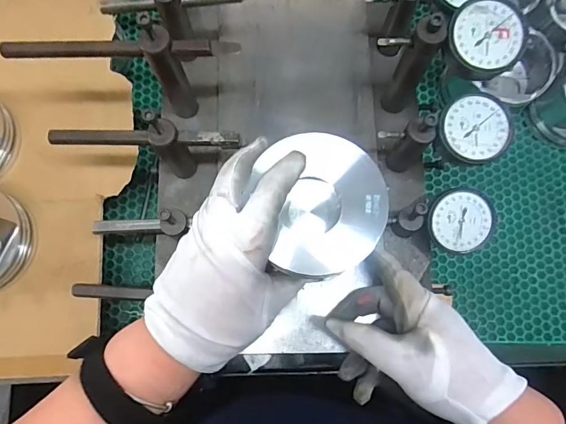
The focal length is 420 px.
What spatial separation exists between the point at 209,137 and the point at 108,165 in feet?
0.50

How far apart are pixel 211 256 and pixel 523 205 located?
439mm

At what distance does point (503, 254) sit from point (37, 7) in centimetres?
60.6

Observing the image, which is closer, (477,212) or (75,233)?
(477,212)

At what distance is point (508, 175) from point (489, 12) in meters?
0.29

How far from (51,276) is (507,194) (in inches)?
20.64

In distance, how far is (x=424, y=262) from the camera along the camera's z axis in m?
0.38

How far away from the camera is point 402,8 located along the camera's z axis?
37.1cm

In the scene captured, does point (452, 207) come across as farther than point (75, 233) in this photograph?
No

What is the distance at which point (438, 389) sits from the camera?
270 millimetres

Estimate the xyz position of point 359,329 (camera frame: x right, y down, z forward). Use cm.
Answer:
(5.4, 8.3, 29.8)

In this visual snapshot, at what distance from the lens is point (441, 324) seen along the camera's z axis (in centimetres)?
28.9

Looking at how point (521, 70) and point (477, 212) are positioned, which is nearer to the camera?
point (477, 212)

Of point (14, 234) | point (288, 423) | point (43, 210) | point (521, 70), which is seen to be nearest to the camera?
point (288, 423)

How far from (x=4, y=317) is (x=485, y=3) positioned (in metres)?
0.48

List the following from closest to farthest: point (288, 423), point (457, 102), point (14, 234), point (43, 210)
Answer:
point (288, 423), point (457, 102), point (14, 234), point (43, 210)

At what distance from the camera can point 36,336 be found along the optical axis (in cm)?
38.1

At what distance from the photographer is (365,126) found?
39.9 centimetres

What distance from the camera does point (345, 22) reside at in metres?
0.43

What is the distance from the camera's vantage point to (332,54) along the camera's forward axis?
0.42 meters

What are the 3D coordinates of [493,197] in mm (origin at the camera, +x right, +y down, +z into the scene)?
(262, -18, 534)

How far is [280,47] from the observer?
1.389ft

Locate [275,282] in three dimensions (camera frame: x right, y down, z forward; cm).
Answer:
(-0.5, 4.9, 29.1)
